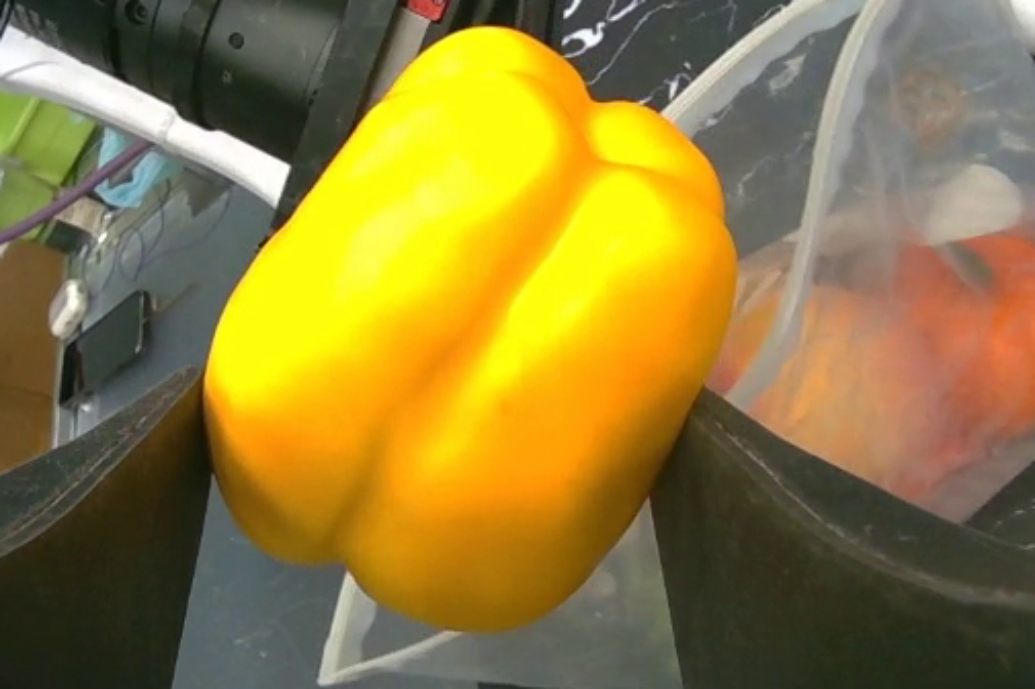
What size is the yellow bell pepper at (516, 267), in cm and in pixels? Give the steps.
Physical size ~ 7.7 cm
Opposite edges: (340, 560), (616, 104)
Apparent size = sqrt((616 - 340)**2 + (560 - 104)**2) = 533 px
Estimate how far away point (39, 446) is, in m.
1.303
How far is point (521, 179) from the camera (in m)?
0.115
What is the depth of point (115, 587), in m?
0.099
